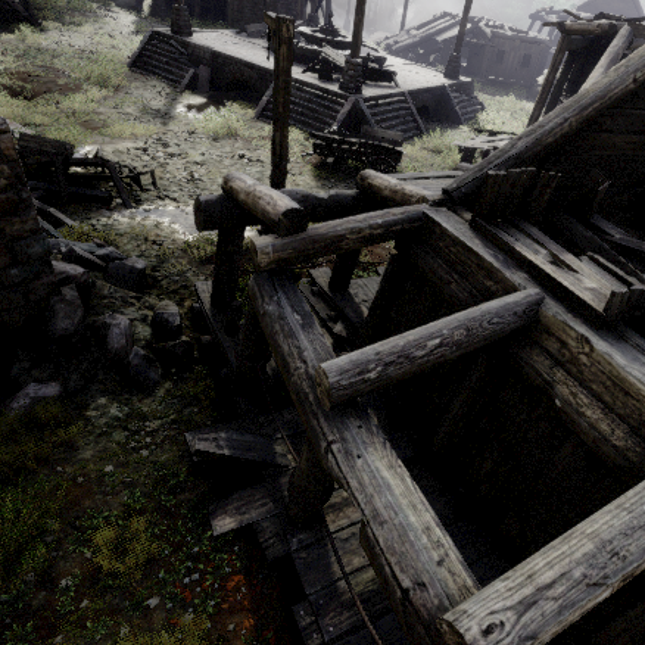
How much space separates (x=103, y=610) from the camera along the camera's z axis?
16.0 ft

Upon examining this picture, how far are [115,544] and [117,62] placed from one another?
77.1 feet

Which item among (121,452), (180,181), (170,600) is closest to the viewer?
(170,600)

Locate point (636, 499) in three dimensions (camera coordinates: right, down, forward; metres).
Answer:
(2.14, 1.21, 2.91)

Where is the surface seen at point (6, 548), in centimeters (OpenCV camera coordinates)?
(-309, 227, 507)

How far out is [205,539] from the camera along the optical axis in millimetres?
5594

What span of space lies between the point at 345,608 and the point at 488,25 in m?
42.1

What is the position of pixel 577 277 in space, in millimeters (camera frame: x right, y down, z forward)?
(2808, -487, 4850)

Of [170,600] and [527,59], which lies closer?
[170,600]

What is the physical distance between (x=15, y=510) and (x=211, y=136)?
49.3 ft

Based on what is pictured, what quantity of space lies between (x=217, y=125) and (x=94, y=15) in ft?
67.7

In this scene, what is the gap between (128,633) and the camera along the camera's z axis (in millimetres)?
4521

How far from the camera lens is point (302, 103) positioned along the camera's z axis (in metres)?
19.7

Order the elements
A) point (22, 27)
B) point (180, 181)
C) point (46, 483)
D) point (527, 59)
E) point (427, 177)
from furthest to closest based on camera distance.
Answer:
point (527, 59), point (22, 27), point (180, 181), point (427, 177), point (46, 483)

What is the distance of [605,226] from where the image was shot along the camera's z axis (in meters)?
6.47

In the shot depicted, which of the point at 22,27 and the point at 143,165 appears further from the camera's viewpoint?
the point at 22,27

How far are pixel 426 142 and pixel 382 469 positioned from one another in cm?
1934

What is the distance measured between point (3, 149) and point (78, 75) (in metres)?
18.4

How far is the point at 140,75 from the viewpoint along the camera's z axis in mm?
23112

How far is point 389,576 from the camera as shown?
331 cm

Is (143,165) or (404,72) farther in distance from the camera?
(404,72)

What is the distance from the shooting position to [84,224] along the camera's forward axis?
11771mm

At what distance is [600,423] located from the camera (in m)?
3.94
